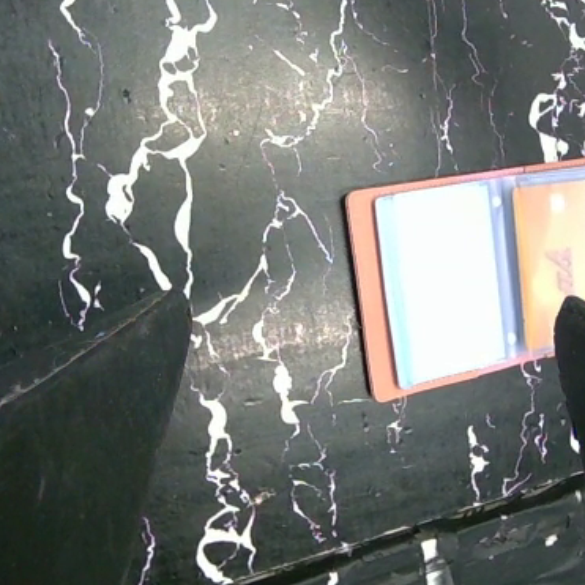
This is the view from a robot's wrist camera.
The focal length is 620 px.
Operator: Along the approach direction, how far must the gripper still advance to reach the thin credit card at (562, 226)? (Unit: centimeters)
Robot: 13.3 cm
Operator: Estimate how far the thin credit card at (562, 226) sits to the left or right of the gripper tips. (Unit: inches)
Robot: 3.9 in right
